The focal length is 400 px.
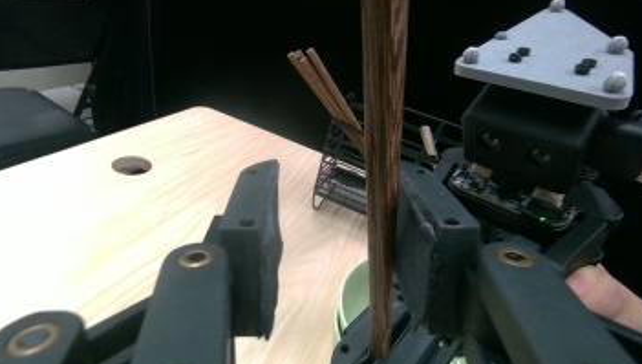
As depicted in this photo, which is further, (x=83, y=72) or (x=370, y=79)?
(x=83, y=72)

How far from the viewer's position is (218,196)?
0.498m

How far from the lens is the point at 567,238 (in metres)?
0.160

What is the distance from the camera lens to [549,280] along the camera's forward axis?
0.066 m

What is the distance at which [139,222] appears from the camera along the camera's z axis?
0.420 m

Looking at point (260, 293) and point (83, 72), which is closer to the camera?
point (260, 293)

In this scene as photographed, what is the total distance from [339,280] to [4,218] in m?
0.345

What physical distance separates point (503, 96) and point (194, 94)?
1481 mm

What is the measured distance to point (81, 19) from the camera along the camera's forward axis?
2.804 ft

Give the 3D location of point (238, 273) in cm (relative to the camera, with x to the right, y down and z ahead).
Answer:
(-1.6, 1.7, 7.5)

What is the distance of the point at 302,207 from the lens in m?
0.524

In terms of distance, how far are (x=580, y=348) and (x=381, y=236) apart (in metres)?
0.044

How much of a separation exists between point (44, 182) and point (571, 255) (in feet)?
1.639

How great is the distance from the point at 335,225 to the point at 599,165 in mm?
364

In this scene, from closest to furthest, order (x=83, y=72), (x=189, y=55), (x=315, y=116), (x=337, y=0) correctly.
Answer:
(x=337, y=0) → (x=315, y=116) → (x=189, y=55) → (x=83, y=72)

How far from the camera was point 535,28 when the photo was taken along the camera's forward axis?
6.87 inches

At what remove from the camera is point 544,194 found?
0.167 meters

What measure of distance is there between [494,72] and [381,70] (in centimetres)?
9.3

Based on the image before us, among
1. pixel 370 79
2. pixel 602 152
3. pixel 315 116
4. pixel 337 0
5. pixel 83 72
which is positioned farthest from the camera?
pixel 83 72

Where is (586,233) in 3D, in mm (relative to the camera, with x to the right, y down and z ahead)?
(103, 20, 161)

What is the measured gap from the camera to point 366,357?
131 millimetres

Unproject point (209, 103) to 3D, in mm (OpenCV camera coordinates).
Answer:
(-427, -300, 1476)
